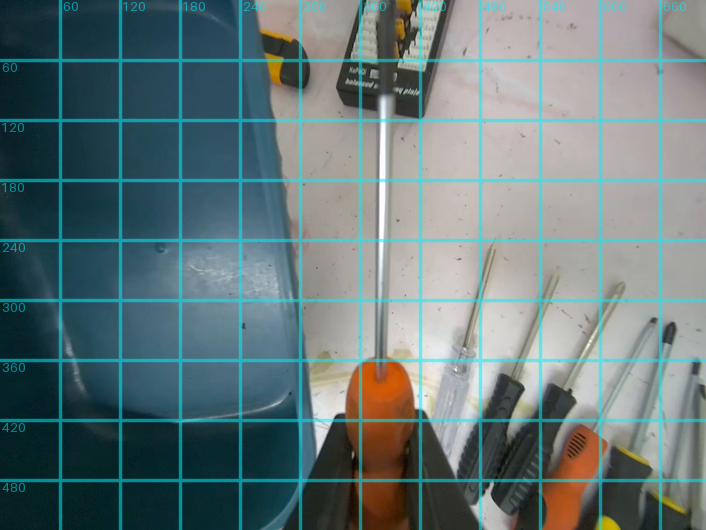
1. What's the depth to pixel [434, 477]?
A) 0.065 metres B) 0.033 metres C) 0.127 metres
A)
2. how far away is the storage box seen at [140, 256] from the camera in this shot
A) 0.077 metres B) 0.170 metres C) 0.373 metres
B)
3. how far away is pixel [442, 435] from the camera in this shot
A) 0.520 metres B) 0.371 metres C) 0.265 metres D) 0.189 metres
D)
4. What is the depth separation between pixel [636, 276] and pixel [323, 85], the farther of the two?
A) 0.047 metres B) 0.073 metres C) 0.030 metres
B)
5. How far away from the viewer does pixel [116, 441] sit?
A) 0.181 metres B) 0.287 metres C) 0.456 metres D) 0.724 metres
A)
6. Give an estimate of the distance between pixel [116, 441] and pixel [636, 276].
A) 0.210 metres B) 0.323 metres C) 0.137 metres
B)
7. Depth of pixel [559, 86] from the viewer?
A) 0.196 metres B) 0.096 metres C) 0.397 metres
A)
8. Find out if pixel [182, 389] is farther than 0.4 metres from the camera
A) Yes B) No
B)
